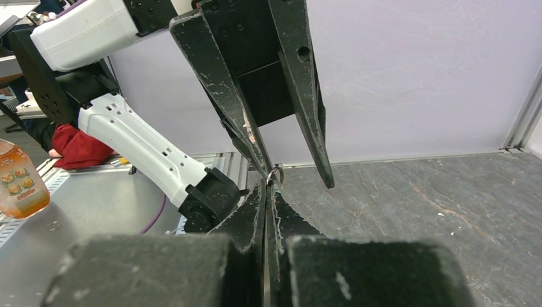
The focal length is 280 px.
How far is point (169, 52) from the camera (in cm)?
61.1
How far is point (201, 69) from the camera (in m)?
0.160
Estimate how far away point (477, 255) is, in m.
0.447
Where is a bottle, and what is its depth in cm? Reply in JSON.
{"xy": [25, 197], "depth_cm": 55.8}
